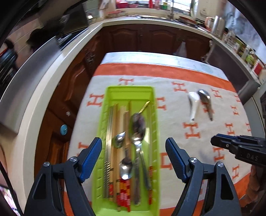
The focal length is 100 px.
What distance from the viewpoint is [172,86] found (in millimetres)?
304

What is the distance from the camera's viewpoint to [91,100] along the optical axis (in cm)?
28.2

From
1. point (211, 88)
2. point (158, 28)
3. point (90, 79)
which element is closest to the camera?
point (211, 88)

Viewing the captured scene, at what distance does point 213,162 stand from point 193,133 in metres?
0.106

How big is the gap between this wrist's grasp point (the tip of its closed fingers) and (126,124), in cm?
10.4

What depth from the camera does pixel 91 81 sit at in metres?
0.323

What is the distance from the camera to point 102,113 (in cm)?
21.0

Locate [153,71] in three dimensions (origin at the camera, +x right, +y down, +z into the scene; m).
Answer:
(0.078, -0.149, 0.341)

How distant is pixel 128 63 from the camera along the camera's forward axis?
14.80 inches

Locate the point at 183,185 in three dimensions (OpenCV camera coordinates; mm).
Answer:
(115, 163, 164)

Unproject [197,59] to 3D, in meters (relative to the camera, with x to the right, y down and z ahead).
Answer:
(0.745, -0.609, 0.868)

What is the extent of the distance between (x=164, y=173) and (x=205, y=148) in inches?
5.00

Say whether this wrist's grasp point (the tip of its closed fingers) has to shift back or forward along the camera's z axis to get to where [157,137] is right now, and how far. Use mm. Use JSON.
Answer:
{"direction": "forward", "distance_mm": 50}

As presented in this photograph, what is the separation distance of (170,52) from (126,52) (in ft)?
2.210

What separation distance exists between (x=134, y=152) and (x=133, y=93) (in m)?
0.145

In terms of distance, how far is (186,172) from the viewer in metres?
0.062

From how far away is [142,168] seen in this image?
7.42 inches

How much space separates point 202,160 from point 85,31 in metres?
0.851

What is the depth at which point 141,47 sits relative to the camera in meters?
0.828

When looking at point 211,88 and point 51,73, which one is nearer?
point 51,73

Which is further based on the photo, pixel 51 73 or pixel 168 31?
pixel 168 31

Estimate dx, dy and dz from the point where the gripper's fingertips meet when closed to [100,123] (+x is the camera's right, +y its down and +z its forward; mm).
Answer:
(-63, -13, 69)

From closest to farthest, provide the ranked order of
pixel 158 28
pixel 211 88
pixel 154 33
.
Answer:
pixel 211 88
pixel 158 28
pixel 154 33

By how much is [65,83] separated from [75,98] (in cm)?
9.2

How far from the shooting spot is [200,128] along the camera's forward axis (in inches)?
9.09

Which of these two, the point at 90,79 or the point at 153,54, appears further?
the point at 90,79

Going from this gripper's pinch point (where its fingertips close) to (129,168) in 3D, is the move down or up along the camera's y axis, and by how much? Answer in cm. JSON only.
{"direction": "down", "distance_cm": 7.3}
